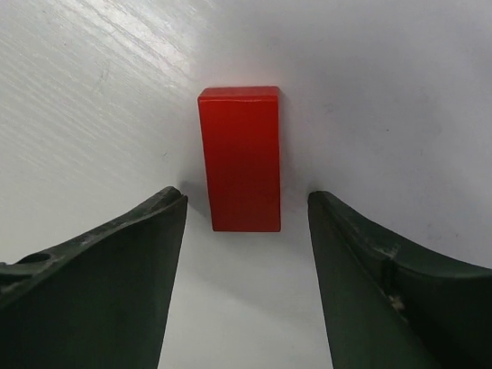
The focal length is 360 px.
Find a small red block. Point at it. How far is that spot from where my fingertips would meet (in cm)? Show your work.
Where the fingertips would meet: at (245, 194), depth ~ 14.9 cm
Small red block: at (241, 157), depth ~ 13.4 cm
Forward = object depth - fingertip depth = 13.4 - 14.9 = -1.5 cm
Right of the fingertips ~ -0.2 cm
Down from the fingertips ~ -1.6 cm
Straight-line distance = sqrt(forward**2 + right**2 + down**2) = sqrt((-1.5)**2 + (-0.2)**2 + (-1.6)**2) = 2.2 cm
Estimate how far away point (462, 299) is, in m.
0.046
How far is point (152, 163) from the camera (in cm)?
15.3
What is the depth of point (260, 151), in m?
0.132
